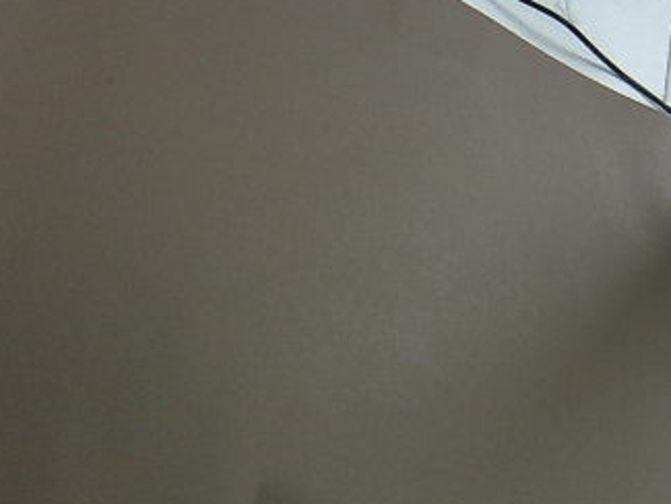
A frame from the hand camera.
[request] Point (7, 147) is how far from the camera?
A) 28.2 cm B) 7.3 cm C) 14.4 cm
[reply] A) 28.2 cm
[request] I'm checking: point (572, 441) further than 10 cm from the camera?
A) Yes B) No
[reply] A) Yes
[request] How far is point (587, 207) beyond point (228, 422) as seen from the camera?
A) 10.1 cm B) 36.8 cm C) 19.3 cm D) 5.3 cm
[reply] A) 10.1 cm
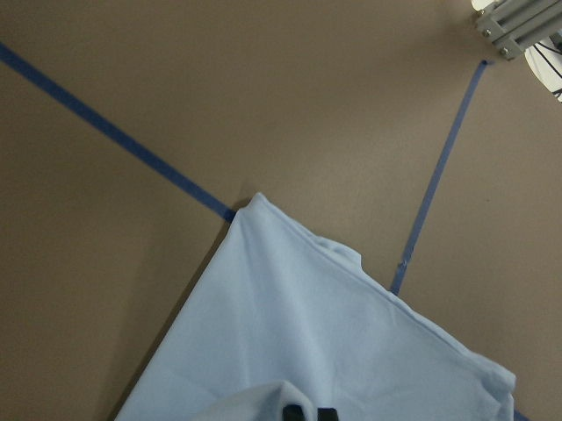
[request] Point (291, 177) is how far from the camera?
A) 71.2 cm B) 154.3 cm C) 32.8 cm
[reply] C) 32.8 cm
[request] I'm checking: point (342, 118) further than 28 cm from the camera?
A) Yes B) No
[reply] A) Yes
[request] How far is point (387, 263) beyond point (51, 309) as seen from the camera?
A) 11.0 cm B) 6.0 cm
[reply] A) 11.0 cm
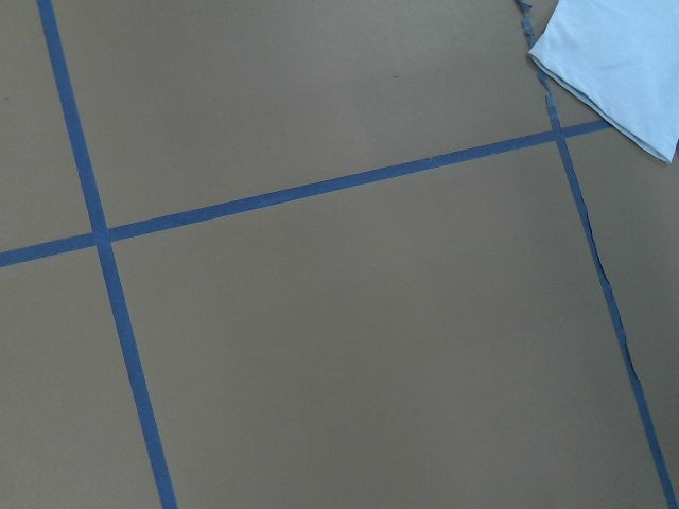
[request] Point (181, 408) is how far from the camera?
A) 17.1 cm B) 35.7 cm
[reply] B) 35.7 cm
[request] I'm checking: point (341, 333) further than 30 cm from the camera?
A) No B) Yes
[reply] B) Yes
